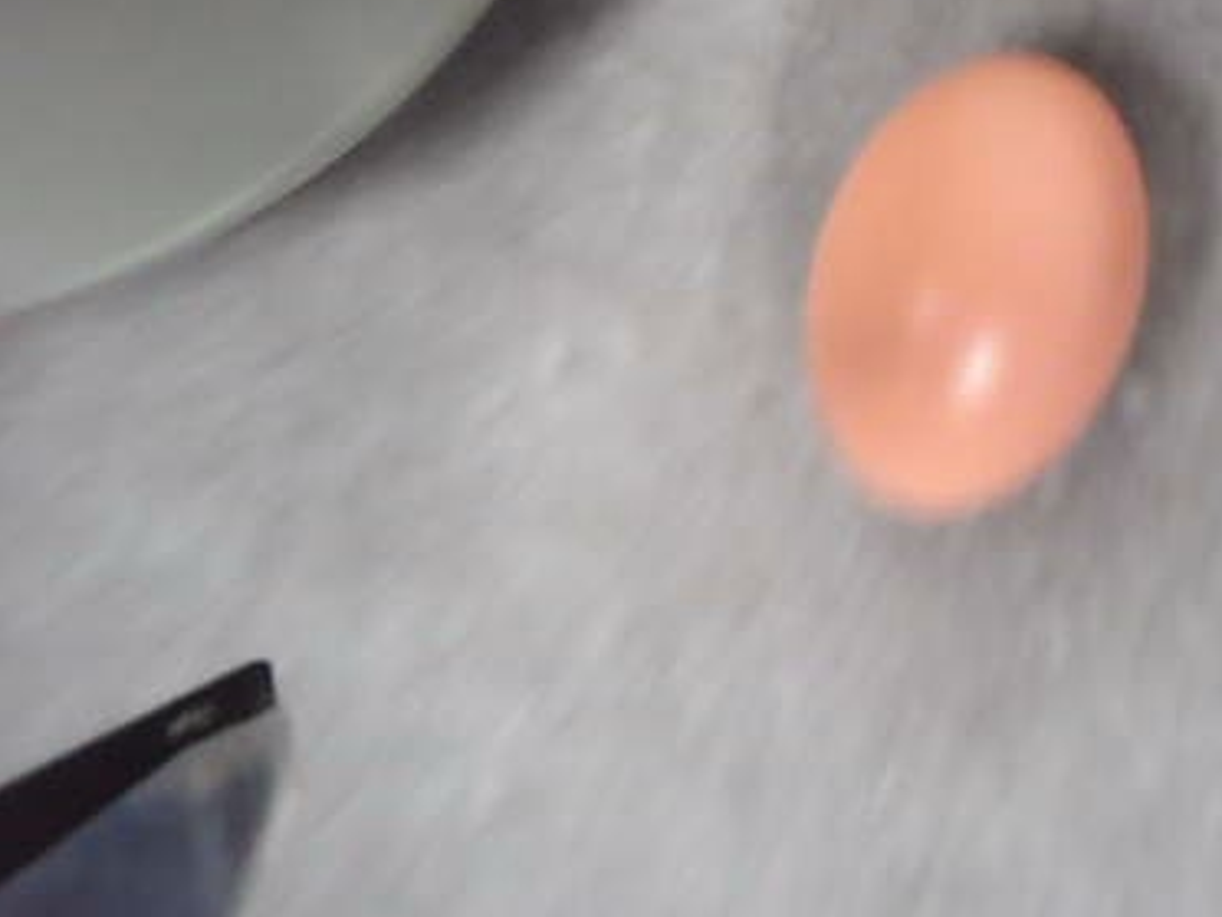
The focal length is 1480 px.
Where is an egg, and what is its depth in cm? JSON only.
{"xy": [973, 297], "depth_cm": 18.5}
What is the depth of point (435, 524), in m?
0.24
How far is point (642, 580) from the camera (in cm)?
22.9
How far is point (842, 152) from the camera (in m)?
0.22
